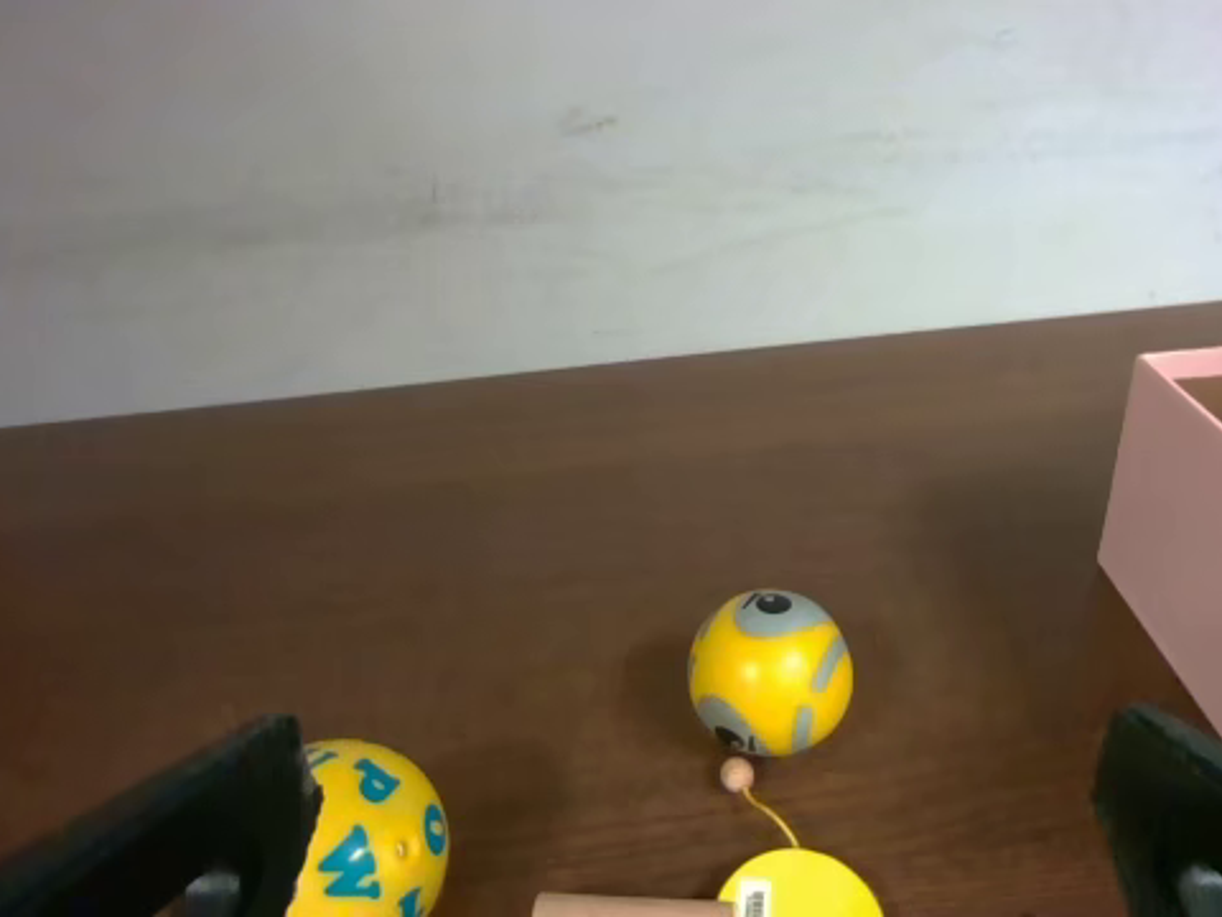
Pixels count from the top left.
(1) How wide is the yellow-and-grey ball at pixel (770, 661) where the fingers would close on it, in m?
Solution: roughly 0.054 m
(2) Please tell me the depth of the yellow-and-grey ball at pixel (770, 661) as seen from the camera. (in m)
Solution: roughly 0.268 m
